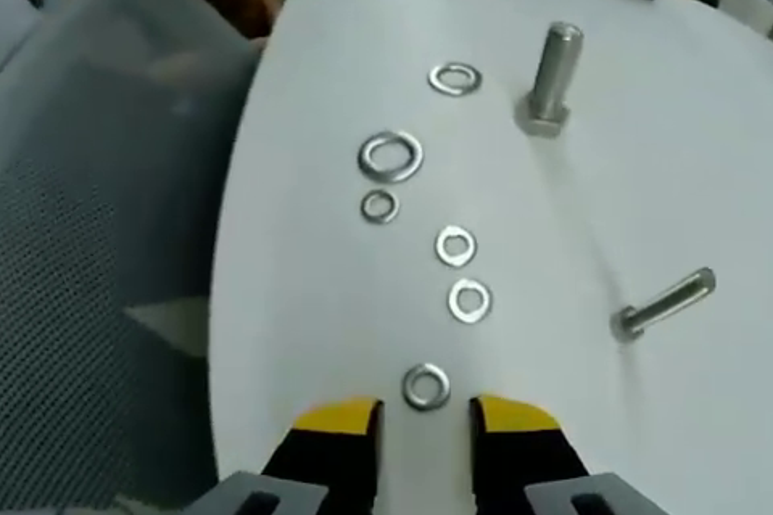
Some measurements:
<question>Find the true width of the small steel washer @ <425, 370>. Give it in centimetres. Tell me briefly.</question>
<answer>The estimated width of the small steel washer @ <425, 370> is 1.9 cm.</answer>
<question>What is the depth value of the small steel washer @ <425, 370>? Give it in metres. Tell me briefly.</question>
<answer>Measured from the camera, the small steel washer @ <425, 370> is 0.133 m away.</answer>
